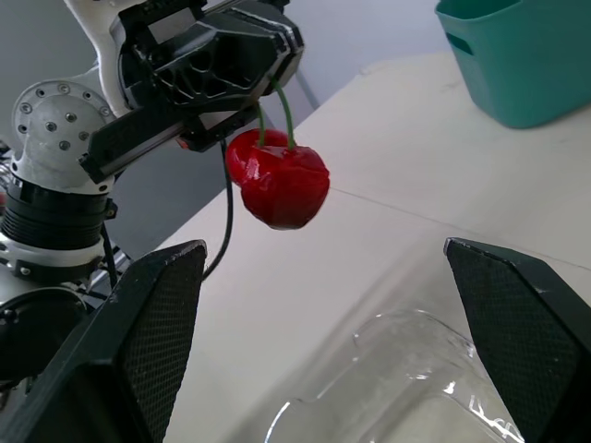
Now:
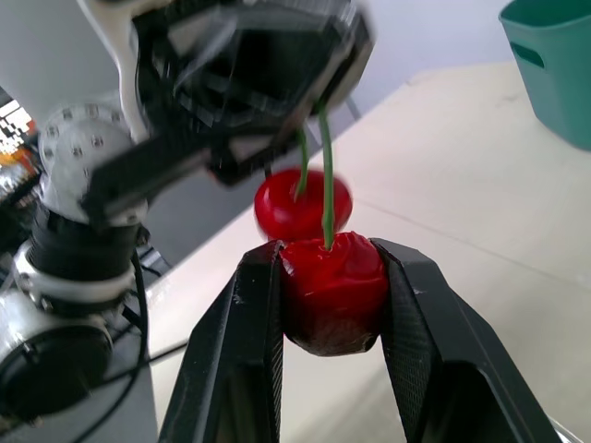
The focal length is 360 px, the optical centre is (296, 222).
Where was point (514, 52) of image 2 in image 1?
[450, 42]
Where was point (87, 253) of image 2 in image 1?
[63, 227]
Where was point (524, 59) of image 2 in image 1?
[458, 48]
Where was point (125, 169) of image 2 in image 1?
moved
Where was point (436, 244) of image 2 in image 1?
[387, 217]
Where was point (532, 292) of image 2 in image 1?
hidden
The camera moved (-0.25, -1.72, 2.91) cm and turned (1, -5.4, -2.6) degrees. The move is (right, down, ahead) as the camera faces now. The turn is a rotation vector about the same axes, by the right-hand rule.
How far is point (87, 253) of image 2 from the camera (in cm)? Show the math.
Match in image 1: (63, 227)
Lens distortion: small
Corrected for the turn = (63, 227) rotated by (-1, 5.4, 2.6) degrees = (108, 224)
Disparity in y = 224 - 253 = -29 px
Pixels from centre = 224 - 222 = 2 px
Depth = (focal length · move down - pixels from centre · move ahead) / disparity = (360 · (-1.72) - 2 · 2.91) / (-29) = (-619.2 - 5.82) / (-29) = -625.02 / (-29) = 21.6 cm
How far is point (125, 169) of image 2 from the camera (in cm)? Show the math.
Match in image 1: it moved, so can't triangulate
Depth by eye ≈ 10.9 cm
